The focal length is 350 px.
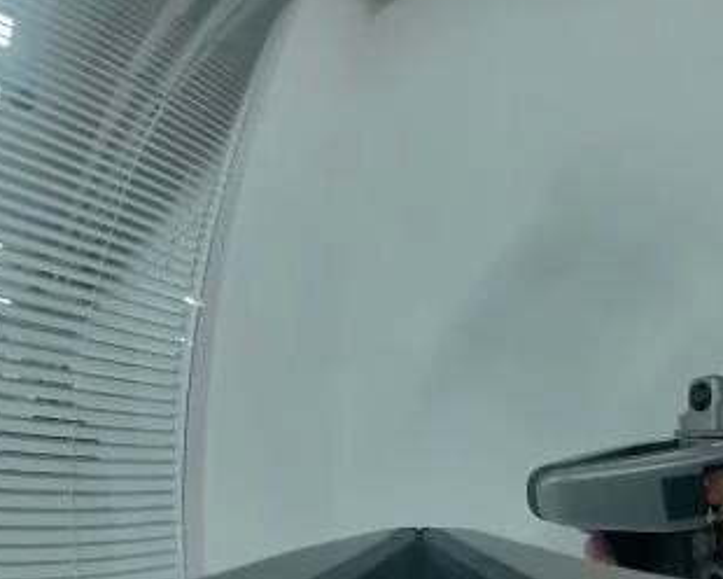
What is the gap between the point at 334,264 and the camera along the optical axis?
0.861 metres

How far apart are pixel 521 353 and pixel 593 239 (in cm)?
22.5

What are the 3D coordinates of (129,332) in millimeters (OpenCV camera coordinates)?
(-366, 55, 519)

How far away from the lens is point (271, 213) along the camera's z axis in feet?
2.474

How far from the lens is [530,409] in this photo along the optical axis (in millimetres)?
477

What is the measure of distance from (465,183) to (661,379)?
20.58 inches

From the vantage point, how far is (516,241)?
0.589 metres

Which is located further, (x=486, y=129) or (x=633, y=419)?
(x=486, y=129)

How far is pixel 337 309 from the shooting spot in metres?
0.828

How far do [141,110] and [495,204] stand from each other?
679 mm

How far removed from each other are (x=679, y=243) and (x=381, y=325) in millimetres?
566

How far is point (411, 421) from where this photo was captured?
61.4cm

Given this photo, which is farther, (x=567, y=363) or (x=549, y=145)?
(x=549, y=145)

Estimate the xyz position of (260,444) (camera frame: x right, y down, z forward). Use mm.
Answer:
(-192, 274, 599)

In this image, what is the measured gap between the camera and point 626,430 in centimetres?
37.3

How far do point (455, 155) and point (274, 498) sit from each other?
2.605 ft

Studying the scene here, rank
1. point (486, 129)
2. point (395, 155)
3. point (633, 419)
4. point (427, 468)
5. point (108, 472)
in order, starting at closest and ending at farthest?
1. point (633, 419)
2. point (108, 472)
3. point (427, 468)
4. point (486, 129)
5. point (395, 155)

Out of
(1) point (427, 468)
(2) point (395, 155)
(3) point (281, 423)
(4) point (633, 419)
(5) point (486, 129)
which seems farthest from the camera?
(2) point (395, 155)

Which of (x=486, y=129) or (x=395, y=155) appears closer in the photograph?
(x=486, y=129)

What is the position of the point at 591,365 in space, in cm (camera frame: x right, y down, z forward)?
(33.7, 10.4, 43.8)

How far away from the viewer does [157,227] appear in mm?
590

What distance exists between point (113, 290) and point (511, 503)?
27.74 inches

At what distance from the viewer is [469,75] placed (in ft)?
2.668
